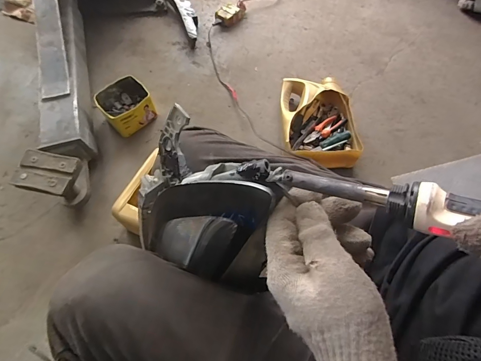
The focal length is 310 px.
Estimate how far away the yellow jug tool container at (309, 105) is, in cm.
91.9
